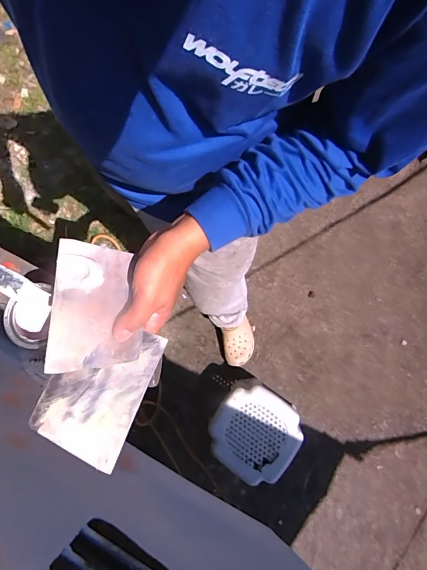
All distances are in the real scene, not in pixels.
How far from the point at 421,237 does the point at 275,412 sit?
3.003 feet

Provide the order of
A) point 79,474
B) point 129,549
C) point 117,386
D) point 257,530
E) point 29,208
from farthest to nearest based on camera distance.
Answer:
point 29,208
point 257,530
point 79,474
point 129,549
point 117,386

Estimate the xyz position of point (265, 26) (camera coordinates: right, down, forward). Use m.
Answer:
(0.032, -0.160, 0.214)

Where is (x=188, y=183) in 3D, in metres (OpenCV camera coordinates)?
(-0.032, -0.129, 0.441)

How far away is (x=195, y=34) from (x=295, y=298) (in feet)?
3.986

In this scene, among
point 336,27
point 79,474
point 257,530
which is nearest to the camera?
point 336,27

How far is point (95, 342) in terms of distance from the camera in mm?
368

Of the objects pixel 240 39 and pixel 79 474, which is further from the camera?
pixel 79 474

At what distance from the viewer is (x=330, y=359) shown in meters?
1.318

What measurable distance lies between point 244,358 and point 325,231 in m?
0.625

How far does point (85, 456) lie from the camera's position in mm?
346

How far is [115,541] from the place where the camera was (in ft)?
1.321

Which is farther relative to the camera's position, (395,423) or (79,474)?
(395,423)

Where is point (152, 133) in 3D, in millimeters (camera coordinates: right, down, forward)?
(-61, -152, 346)

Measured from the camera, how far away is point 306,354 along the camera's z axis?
4.252ft

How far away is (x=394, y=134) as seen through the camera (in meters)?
0.305

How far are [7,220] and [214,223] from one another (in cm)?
135.9

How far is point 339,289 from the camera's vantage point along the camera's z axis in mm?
1371

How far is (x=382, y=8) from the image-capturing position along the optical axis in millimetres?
187

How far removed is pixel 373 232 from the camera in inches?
55.91

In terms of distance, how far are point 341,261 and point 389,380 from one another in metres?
0.483

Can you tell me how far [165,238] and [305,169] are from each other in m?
0.166

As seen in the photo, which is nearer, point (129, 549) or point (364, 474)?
point (129, 549)
